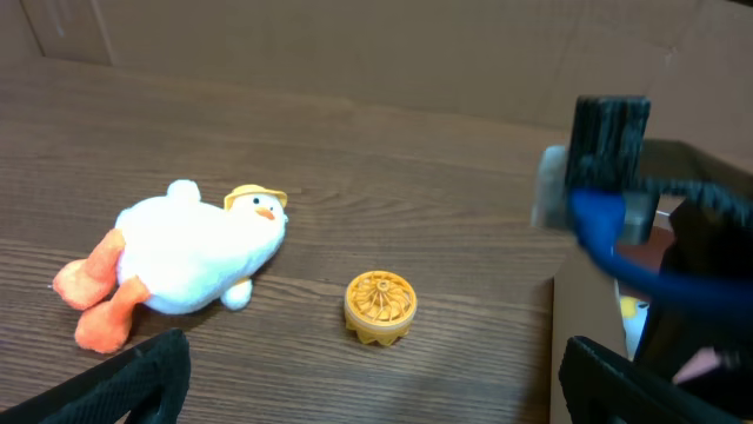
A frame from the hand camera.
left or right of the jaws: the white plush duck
I'm going with left.

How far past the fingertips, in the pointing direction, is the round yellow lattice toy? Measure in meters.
Still 0.150 m.

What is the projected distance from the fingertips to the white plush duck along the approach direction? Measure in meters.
0.130 m or so.

